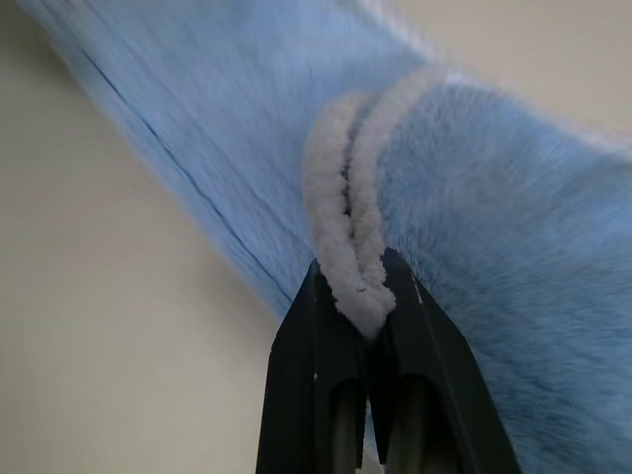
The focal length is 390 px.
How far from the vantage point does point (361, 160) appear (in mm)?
87

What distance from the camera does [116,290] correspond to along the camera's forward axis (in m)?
0.123

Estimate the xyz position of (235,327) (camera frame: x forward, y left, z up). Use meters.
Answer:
(0.113, 0.022, -0.026)

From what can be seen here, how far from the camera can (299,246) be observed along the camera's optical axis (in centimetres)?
10.0

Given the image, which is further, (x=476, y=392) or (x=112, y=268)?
(x=112, y=268)

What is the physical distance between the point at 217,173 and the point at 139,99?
0.040 m

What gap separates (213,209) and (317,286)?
55mm

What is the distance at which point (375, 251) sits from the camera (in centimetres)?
7.1

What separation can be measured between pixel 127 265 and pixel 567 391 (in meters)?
0.122

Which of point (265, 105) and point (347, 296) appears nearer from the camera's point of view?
point (347, 296)

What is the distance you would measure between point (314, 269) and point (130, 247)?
3.10 inches

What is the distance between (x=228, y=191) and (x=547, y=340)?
0.088m

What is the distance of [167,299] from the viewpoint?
119 millimetres

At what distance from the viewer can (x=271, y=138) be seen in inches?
4.45

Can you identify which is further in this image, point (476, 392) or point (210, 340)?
point (210, 340)

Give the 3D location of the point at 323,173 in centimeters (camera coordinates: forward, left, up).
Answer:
(8.3, -0.3, 1.3)

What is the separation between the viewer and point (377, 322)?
6.5 centimetres

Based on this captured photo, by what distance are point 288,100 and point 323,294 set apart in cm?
7.3

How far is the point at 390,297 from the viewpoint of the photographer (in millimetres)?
66

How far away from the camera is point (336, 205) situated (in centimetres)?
7.3

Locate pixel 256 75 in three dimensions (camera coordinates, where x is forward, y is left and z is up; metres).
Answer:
(0.124, 0.017, 0.051)
